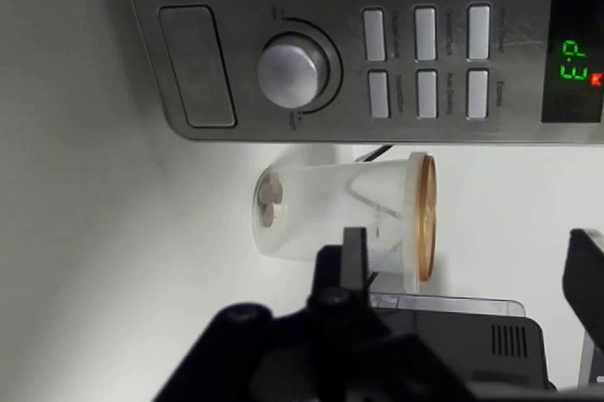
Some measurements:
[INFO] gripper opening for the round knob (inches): 1.3
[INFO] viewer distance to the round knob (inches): 10.5
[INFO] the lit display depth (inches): 9.6
